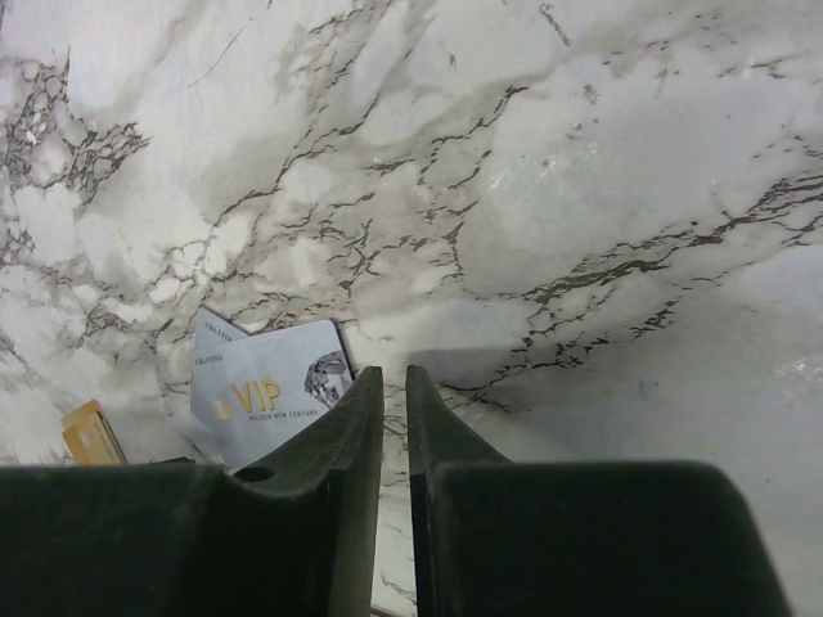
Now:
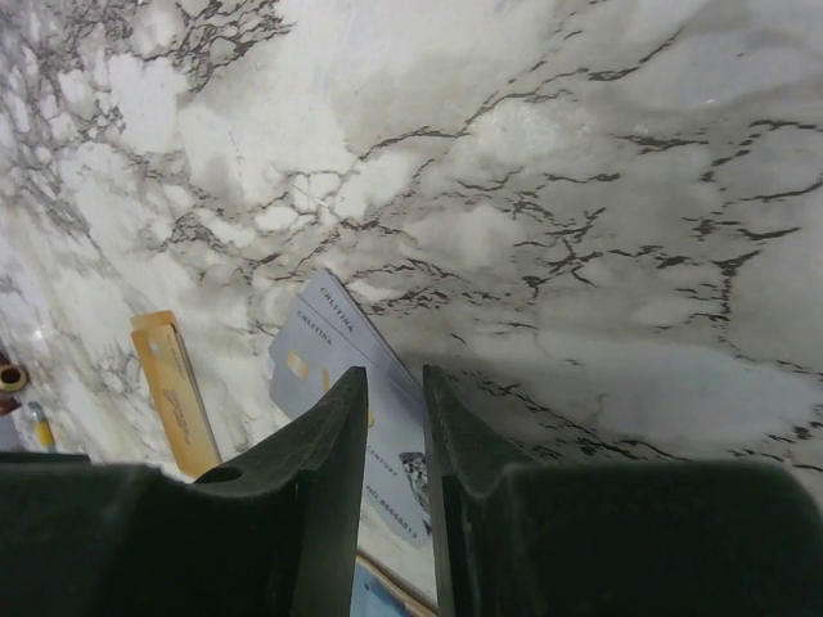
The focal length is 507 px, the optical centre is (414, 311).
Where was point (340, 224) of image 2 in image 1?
[211, 280]
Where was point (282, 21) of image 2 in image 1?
[141, 137]
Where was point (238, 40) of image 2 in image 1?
[113, 157]
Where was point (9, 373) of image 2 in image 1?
out of view
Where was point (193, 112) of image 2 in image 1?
[88, 220]
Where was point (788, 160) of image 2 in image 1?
[457, 159]
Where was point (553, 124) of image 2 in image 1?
[327, 169]
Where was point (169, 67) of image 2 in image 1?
[64, 189]
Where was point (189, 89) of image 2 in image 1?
[82, 202]
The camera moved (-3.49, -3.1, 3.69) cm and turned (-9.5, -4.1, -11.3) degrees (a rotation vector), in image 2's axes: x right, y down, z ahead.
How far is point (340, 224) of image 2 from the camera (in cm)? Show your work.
Match in image 1: (211, 280)
Lens distortion: small
Without the rotation = (211, 280) rotated by (9.5, 4.1, 11.3) degrees = (265, 160)
Disparity in x = 265 - 340 = -75 px
Pixels from centre = 265 - 414 = -149 px
Depth = (focal length · move right - pixels from centre · move ahead) / disparity = (507 · (-3.49) - (-149) · 3.69) / (-75) = (-1769.43 - (-549.81)) / (-75) = -1219.62 / (-75) = 16.3 cm
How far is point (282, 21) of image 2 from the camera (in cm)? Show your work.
Match in image 1: (141, 137)
Lens distortion: small
Without the rotation = (141, 137) rotated by (9.5, 4.1, 11.3) degrees = (215, -6)
Disparity in x = 215 - 282 = -67 px
Pixels from centre = 215 - 414 = -199 px
Depth = (focal length · move right - pixels from centre · move ahead) / disparity = (507 · (-3.49) - (-199) · 3.69) / (-67) = (-1769.43 - (-734.31)) / (-67) = -1035.12 / (-67) = 15.4 cm
